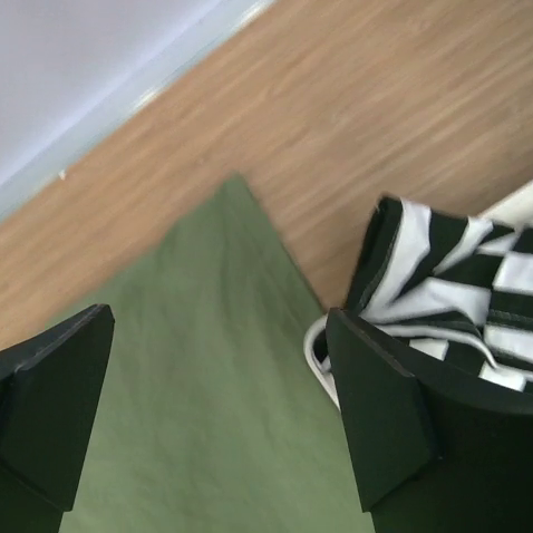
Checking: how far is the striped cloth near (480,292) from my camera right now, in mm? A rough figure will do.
217

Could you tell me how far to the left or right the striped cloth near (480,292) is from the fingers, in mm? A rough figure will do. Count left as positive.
-130

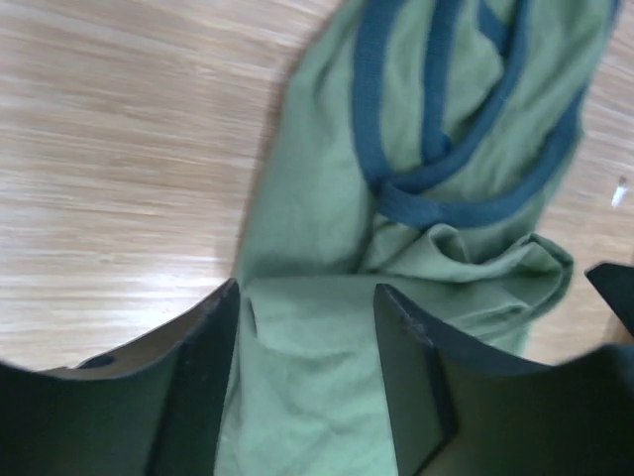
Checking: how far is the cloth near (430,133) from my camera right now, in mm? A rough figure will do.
215

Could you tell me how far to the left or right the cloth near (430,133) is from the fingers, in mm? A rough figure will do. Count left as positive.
-67

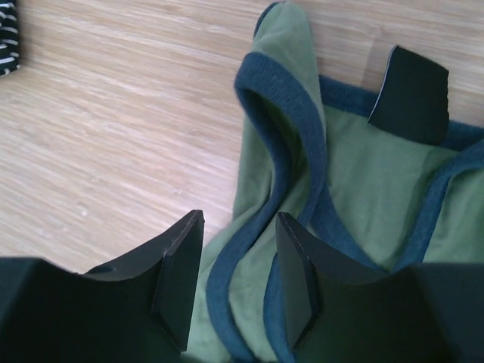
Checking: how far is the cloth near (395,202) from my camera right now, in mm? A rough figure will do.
165

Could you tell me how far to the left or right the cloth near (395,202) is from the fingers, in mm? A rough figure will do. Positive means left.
-88

